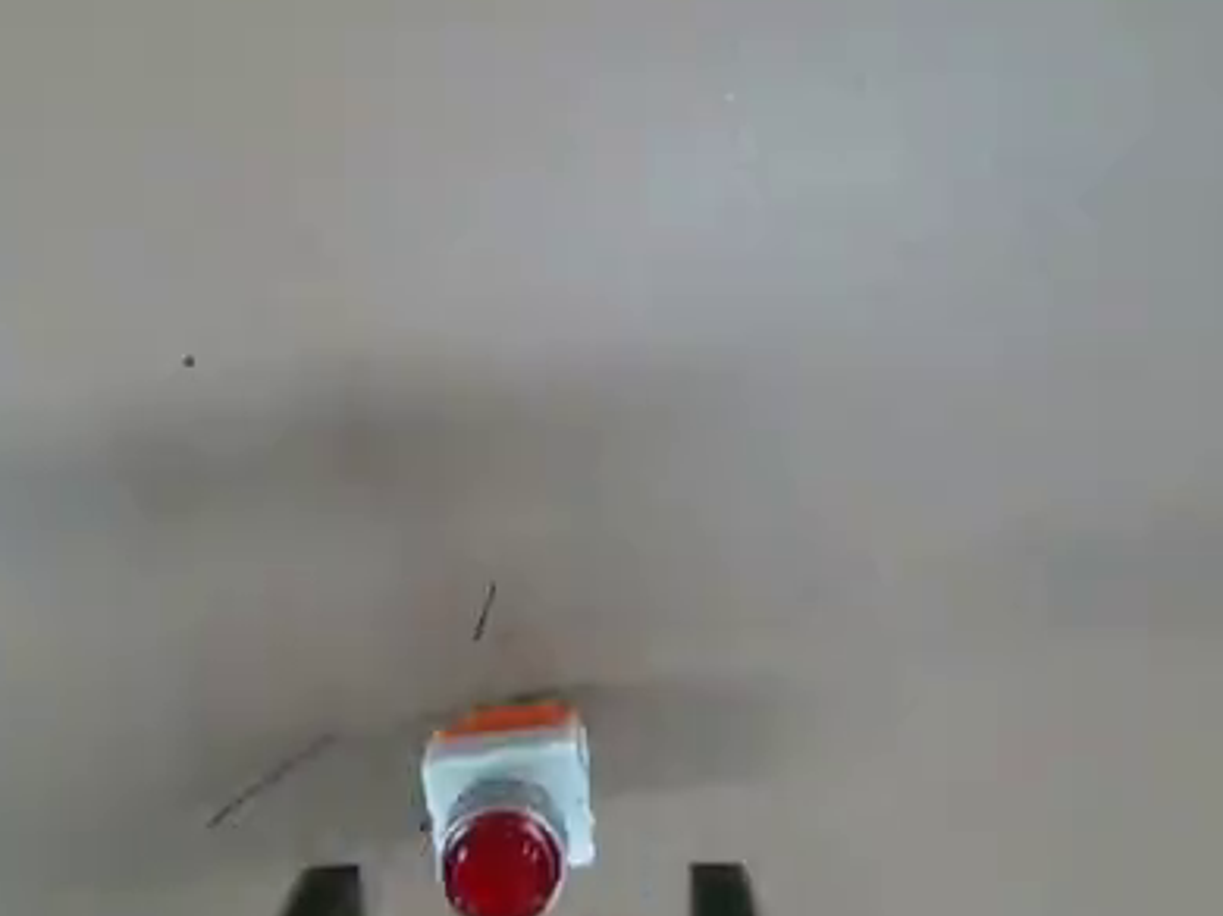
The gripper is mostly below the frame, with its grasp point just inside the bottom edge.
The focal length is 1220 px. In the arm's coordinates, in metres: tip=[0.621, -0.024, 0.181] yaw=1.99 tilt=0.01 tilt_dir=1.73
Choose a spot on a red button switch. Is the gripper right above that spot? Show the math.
Red button switch: pixel (506, 820)
Spot straight below the gripper: (563, 609)
Gap right in the image ≈ -0.010 m
Gap up in the image ≈ -0.027 m
Image right, in the arm's axes = (cos(yaw), sin(yaw)) = (cos(1.99), sin(1.99)) = (-0.407, 0.913)
Image up, in the arm's axes = (-sin(yaw), cos(yaw)) = (-0.913, -0.407)
Move = gap right × image right + gap up × image up = -0.010 × (-0.407, 0.913) + (-0.027) × (-0.913, -0.407) = (0.029, 0.002) m
Target = tip + move = (0.621, -0.024) + (0.029, 0.002) = (0.650, -0.022) m
Distance to move = √(0.029² + 0.002²) = 0.029 m
Lined up (within 0.02 m)? 0.029 ≥ 0.02, so no
